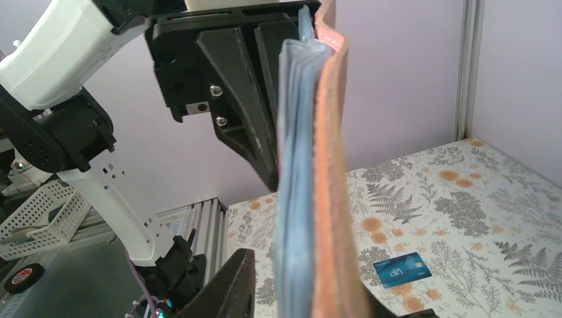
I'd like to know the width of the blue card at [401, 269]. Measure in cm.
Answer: 4.7 centimeters
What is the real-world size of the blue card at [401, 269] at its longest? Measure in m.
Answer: 0.085 meters
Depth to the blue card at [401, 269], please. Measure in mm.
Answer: 506 millimeters
